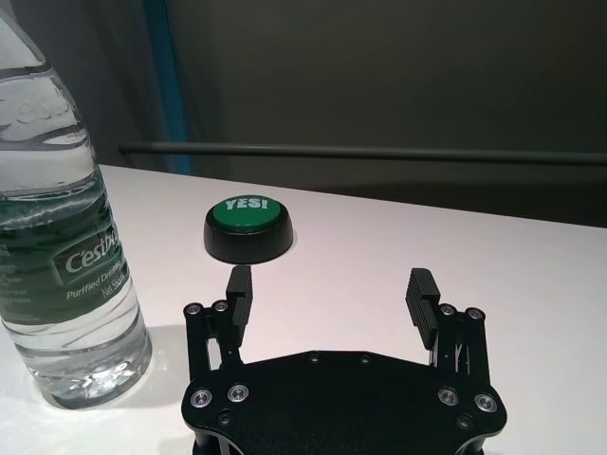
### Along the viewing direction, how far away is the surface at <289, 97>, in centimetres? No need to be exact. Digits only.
75

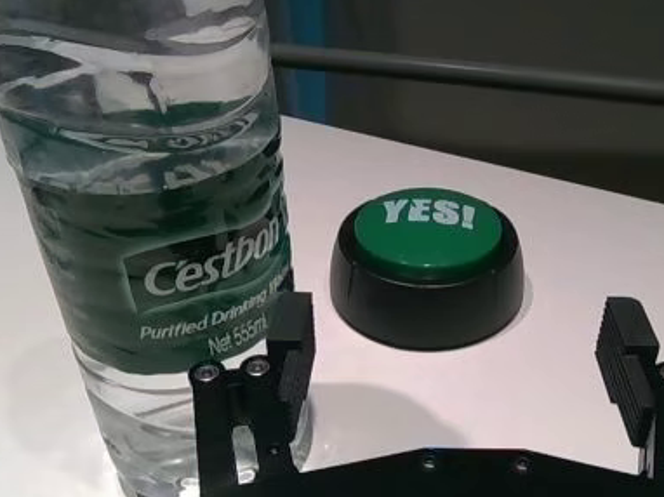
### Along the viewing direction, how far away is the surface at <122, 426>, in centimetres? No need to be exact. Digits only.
20

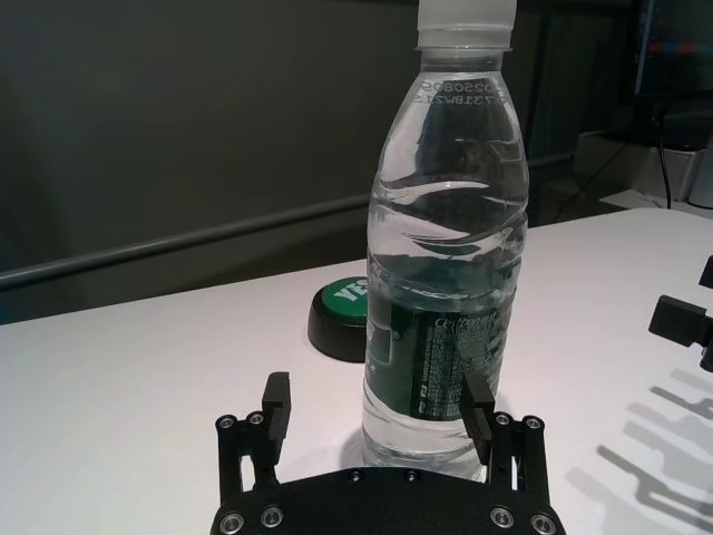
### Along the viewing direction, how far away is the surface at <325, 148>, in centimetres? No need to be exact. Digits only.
81

